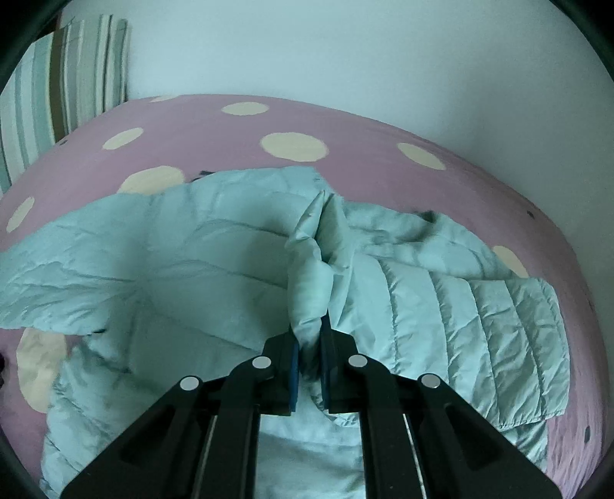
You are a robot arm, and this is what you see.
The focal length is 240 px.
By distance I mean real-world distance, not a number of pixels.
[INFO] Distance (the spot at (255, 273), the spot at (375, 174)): 278 millimetres
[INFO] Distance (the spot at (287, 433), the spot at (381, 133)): 586 millimetres
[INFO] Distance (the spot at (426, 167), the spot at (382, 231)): 295 millimetres
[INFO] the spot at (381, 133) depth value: 491 millimetres
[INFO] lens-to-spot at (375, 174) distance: 353 millimetres
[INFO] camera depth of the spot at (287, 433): 105 millimetres
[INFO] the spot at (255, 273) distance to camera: 169 millimetres
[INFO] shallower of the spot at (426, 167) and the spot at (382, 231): The spot at (382, 231)
